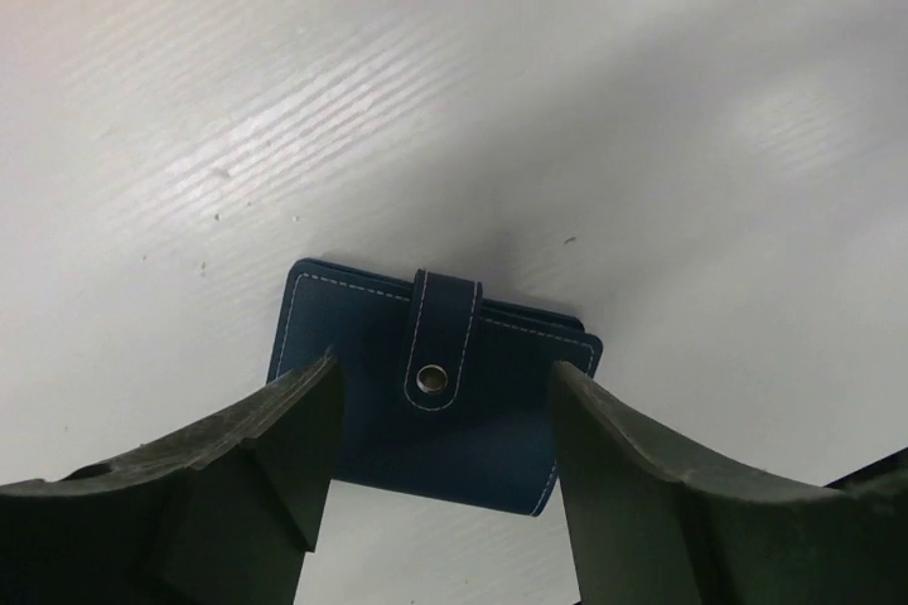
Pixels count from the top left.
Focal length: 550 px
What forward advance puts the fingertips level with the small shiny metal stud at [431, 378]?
0.5 inches.

